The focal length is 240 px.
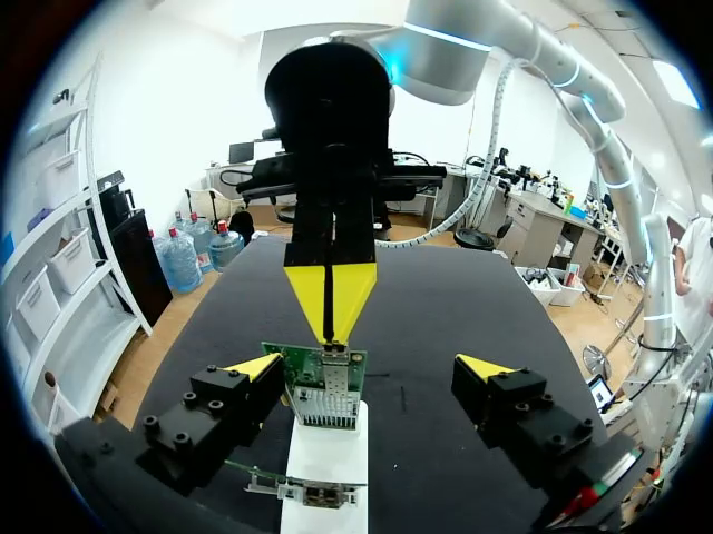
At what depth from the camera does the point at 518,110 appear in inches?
76.45

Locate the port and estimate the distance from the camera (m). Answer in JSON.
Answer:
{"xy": [331, 385], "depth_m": 0.149}

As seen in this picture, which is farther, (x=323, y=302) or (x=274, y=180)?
(x=274, y=180)

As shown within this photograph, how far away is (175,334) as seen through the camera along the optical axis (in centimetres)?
106.0

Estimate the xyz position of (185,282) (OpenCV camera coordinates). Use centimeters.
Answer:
(-134.7, 7.4, 134.9)

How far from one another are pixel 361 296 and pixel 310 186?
72mm

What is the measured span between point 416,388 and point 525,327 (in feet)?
0.837

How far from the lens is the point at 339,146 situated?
0.424 feet

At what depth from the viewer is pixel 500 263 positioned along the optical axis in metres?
0.549

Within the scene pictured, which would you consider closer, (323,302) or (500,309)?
(323,302)

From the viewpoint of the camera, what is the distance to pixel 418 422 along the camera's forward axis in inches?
8.86

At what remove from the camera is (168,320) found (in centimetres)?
112.7

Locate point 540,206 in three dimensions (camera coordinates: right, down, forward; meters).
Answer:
(1.457, -0.554, 1.523)

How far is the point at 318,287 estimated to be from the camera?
0.106 metres

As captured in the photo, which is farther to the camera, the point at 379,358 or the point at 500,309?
the point at 500,309

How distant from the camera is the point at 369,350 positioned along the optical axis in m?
0.311

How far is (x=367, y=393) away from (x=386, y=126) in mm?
270

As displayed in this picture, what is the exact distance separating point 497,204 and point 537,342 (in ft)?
6.554
